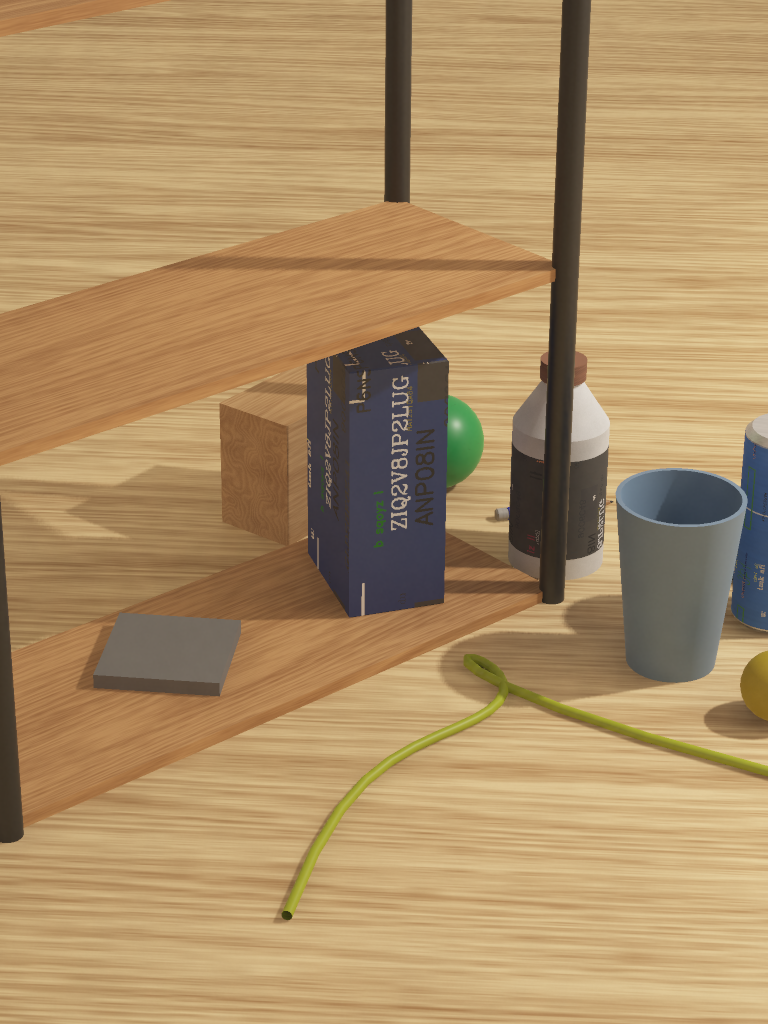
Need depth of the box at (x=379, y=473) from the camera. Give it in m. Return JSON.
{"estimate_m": 1.54}
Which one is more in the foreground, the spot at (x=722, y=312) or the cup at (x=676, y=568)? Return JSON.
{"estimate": "cup at (x=676, y=568)"}
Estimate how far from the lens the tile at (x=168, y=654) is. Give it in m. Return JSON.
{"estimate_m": 1.52}
